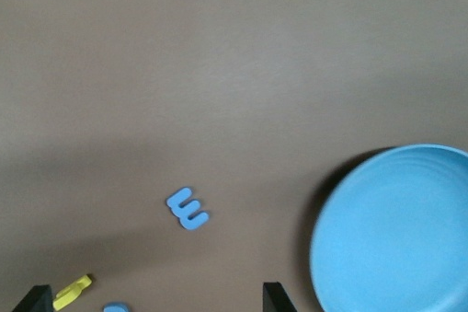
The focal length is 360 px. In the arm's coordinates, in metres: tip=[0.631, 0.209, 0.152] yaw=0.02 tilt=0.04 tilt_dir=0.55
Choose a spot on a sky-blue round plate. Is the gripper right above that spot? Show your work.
Sky-blue round plate: pixel (396, 248)
Spot straight below the gripper: (162, 207)
Gap right in the image ≈ 0.222 m
Gap up in the image ≈ -0.046 m
Image right, in the arm's axes = (cos(yaw), sin(yaw)) = (cos(0.02), sin(0.02)) = (1.000, 0.020)
Image up, in the arm's axes = (-sin(yaw), cos(yaw)) = (-0.020, 1.000)
Move = gap right × image right + gap up × image up = 0.222 × (1.000, 0.020) + (-0.046) × (-0.020, 1.000) = (0.223, -0.042) m
New position = tip + move = (0.631, 0.209) + (0.223, -0.042) = (0.854, 0.167) m
Length of the move = √(0.223² + (-0.042)²) = 0.227 m
Lined up (within 0.02 m)? 0.227 ≥ 0.02, so no
